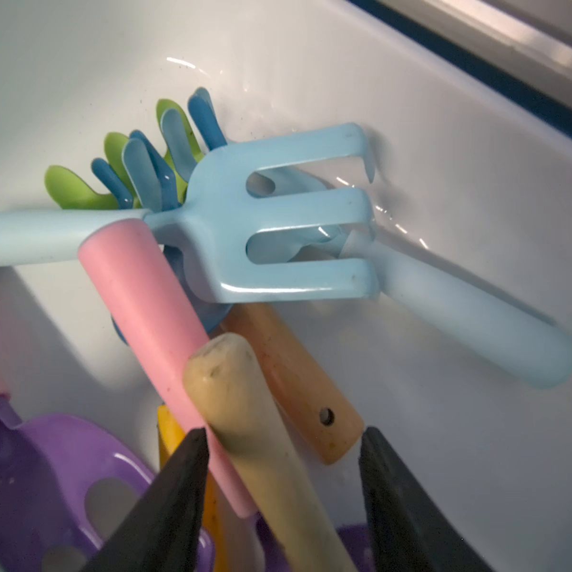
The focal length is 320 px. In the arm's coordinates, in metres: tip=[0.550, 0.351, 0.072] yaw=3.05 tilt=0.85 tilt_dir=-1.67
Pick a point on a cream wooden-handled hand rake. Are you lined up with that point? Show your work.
Cream wooden-handled hand rake: pixel (229, 376)
Spot straight below the gripper: (277, 456)
Error right in the picture: about -0.013 m
Error up in the picture: about 0.020 m
Picture right, in the arm's axes = (cos(yaw), sin(yaw)) = (cos(3.05), sin(3.05)) = (-0.996, 0.091)
Picture up, in the arm's axes = (-sin(yaw), cos(yaw)) = (-0.091, -0.996)
Move = error right * picture right + error up * picture up = -0.013 * (-0.996, 0.091) + 0.020 * (-0.091, -0.996) = (0.011, -0.021) m
Goal = tip + move = (0.550, 0.351) + (0.011, -0.021) = (0.561, 0.330) m
Length of the move = sqrt(0.011^2 + (-0.021)^2) = 0.024 m
Lined up (within 0.02 m)? 0.024 >= 0.02, so no
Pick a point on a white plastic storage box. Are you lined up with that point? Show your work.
White plastic storage box: pixel (462, 148)
Spot straight below the gripper: (277, 456)
Error right in the picture: about 0.074 m
Error up in the picture: about 0.103 m
Picture right, in the arm's axes = (cos(yaw), sin(yaw)) = (cos(3.05), sin(3.05)) = (-0.996, 0.091)
Picture up, in the arm's axes = (-sin(yaw), cos(yaw)) = (-0.091, -0.996)
Move = error right * picture right + error up * picture up = 0.074 * (-0.996, 0.091) + 0.103 * (-0.091, -0.996) = (-0.083, -0.096) m
Goal = tip + move = (0.550, 0.351) + (-0.083, -0.096) = (0.467, 0.255) m
Length of the move = sqrt((-0.083)^2 + (-0.096)^2) = 0.127 m
Lined up (within 0.02 m)? 0.127 >= 0.02, so no
